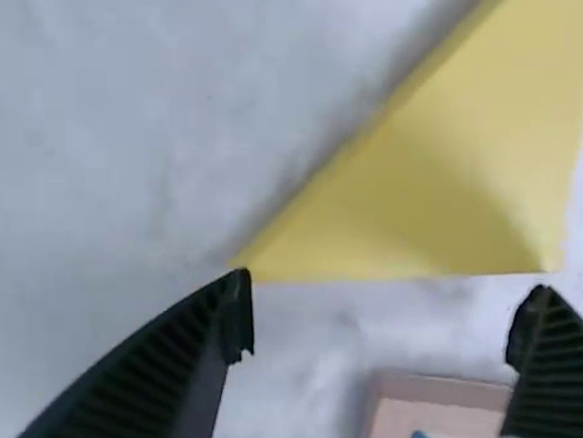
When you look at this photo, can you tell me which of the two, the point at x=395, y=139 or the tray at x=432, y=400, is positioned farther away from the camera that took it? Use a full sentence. Between the point at x=395, y=139 and the tray at x=432, y=400, the object deeper in the scene is the tray at x=432, y=400.
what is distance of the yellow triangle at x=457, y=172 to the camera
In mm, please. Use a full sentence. The yellow triangle at x=457, y=172 sits 144 millimeters from the camera.
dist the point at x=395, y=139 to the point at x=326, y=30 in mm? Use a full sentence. A string stretched from the point at x=395, y=139 to the point at x=326, y=30 would measure 31 millimeters.
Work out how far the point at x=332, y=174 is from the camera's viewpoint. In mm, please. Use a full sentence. In camera coordinates, the point at x=332, y=174 has a depth of 146 millimeters.
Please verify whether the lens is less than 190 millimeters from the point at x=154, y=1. yes
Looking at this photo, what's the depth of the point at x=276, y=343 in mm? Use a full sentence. In camera coordinates, the point at x=276, y=343 has a depth of 171 millimeters.
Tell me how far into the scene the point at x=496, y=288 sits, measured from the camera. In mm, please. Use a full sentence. Looking through the camera, the point at x=496, y=288 is about 162 millimeters away.
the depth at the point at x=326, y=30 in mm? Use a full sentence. The camera sees the point at x=326, y=30 at a depth of 136 millimeters.
